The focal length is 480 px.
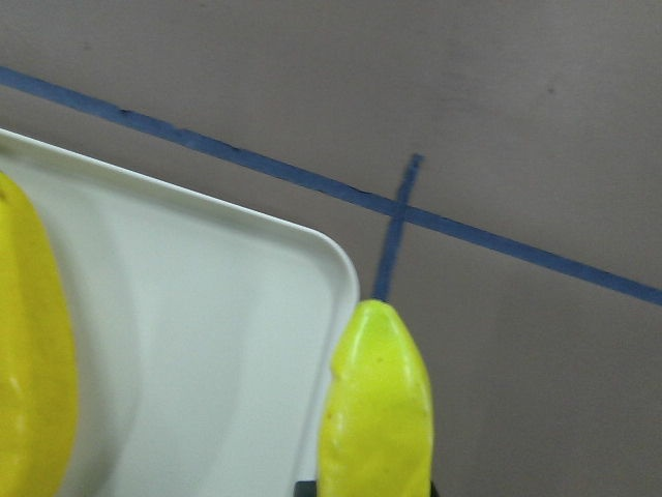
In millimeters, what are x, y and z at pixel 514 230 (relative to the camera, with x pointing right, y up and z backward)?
(115, 13, -302)

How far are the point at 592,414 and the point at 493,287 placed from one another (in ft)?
0.34

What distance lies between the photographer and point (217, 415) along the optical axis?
259 mm

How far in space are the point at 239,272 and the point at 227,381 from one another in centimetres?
5.9

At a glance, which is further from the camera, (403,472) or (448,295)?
(448,295)

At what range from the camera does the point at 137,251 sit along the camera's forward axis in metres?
0.26

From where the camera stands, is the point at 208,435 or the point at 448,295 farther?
the point at 448,295

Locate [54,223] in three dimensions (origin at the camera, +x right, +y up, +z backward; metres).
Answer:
(-0.146, 0.015, -0.253)

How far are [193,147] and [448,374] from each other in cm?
20.0

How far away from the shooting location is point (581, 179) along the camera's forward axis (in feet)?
1.02

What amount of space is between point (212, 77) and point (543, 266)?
9.18 inches

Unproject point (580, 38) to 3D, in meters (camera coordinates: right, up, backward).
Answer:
(0.167, 0.142, -0.321)

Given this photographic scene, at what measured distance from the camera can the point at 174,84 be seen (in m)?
0.28

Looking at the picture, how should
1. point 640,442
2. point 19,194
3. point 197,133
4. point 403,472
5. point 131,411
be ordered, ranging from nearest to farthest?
point 403,472 → point 19,194 → point 131,411 → point 197,133 → point 640,442

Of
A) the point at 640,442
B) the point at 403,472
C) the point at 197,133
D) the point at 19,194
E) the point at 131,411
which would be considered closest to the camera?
the point at 403,472

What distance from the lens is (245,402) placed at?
26.2 cm

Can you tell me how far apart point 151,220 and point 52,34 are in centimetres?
12.0

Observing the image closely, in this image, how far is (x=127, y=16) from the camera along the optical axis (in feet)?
0.91

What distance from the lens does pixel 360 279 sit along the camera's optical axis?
28.3 centimetres

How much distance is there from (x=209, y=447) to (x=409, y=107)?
228 millimetres

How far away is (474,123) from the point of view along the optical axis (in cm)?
30.3

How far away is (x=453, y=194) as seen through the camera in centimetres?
29.7

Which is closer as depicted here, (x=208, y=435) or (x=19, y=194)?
(x=19, y=194)
